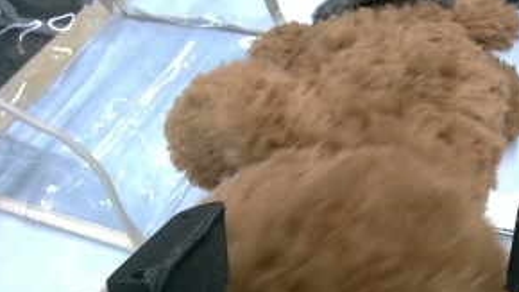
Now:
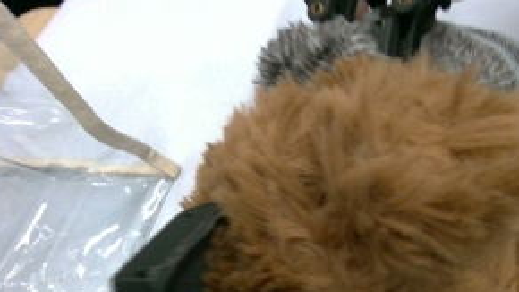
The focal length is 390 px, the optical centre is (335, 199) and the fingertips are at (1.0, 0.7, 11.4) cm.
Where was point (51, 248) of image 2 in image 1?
[194, 71]
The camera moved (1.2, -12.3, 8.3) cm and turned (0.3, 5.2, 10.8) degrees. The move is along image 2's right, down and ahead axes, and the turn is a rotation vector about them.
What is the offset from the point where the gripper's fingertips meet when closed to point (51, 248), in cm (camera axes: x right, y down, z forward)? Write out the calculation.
In image 1: (194, 71)
Lens distortion: small
Corrected for the turn = (194, 71) rotated by (-0.3, -5.2, -10.8) degrees = (130, 101)
Shift in y = 101 − 248 = -147 px
Pixels from centre = 101 − 199 = -98 px
Depth = (focal length × move down − pixels from centre × move ahead) ÷ shift = (390 × (-12.3) − (-98) × 8.3) ÷ (-147) = (-4797 − (-813.4)) ÷ (-147) = -3983.6 ÷ (-147) = 27.1 cm
Right of the camera ≈ -20.0 cm
Down from the camera ≈ 3.4 cm
Offset = (right, down, depth) − fingertips = (-20.0, 3.4, 27.1) − (1.0, 0.7, 11.4) = (-21.0, 2.7, 15.7) cm
If I closed now, would that point be between the fingertips? no
